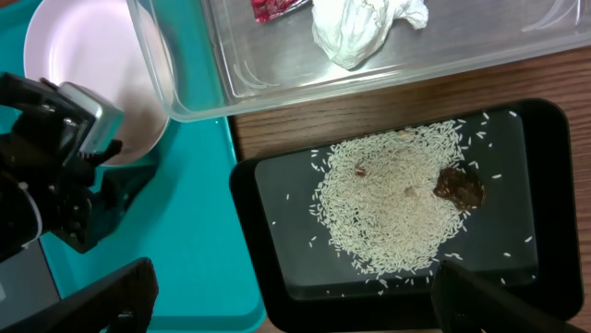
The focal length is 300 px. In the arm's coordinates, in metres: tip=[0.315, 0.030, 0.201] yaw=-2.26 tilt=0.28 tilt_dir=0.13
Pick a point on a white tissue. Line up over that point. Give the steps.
White tissue: pixel (354, 22)
Where the gripper would land: (338, 152)
Gap right in the image ≈ 0.011 m
Gap up in the image ≈ 0.106 m
Image right, in the arm's axes = (cos(yaw), sin(yaw)) = (cos(-2.26), sin(-2.26)) = (-0.636, -0.772)
Image up, in the arm's axes = (-sin(yaw), cos(yaw)) = (0.772, -0.636)
Move = gap right × image right + gap up × image up = 0.011 × (-0.636, -0.772) + 0.106 × (0.772, -0.636) = (0.075, -0.076) m
New position = tip + move = (0.315, 0.030) + (0.075, -0.076) = (0.390, -0.046) m
Distance to move = √(0.075² + (-0.076)²) = 0.107 m
Lined up to begin with (within 0.02 m)? 0.107 ≥ 0.02, so no
